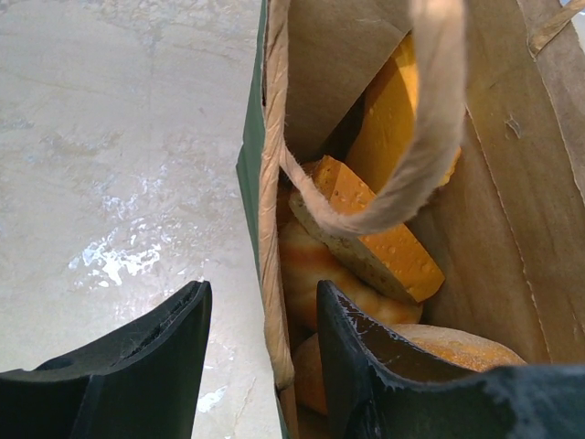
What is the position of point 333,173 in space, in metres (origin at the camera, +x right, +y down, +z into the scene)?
(0.021, -0.024, 0.205)

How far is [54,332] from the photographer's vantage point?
0.330m

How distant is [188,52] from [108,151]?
0.129 meters

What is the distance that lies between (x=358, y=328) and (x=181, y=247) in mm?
287

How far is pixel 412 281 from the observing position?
20.2 centimetres

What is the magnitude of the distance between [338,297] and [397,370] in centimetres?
5.1

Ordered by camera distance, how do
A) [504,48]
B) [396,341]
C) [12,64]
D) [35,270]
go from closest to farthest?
[396,341], [504,48], [35,270], [12,64]

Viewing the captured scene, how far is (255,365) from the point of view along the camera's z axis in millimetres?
344

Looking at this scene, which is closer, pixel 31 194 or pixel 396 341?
pixel 396 341

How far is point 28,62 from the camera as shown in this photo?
37.7 cm

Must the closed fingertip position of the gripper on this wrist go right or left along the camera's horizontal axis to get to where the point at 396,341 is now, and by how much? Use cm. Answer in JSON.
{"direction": "right", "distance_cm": 3.4}

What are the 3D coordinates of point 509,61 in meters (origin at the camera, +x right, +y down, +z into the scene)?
(0.081, -0.059, 0.149)

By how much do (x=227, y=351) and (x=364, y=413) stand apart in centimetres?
29.4

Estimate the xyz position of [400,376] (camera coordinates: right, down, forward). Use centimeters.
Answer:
(1.8, 2.5, 6.4)

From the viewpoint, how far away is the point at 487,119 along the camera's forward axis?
0.167m

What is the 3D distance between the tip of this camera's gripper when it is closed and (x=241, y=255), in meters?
0.217

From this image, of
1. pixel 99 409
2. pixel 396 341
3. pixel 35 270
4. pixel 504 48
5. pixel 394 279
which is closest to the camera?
pixel 99 409

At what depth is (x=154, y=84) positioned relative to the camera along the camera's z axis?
1.271 feet

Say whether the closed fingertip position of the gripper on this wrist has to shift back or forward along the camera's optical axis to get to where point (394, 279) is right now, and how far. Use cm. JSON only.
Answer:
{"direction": "forward", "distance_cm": 5.1}

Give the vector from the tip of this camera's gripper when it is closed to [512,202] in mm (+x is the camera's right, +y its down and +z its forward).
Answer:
(103, -33, 18)

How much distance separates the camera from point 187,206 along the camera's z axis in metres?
0.366

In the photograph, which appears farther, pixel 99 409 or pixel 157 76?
pixel 157 76

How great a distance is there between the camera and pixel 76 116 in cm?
37.2

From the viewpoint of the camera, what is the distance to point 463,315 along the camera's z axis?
0.668 feet

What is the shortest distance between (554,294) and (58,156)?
1.288 feet

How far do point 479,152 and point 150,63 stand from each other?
0.337 metres

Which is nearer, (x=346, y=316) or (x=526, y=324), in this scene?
(x=346, y=316)
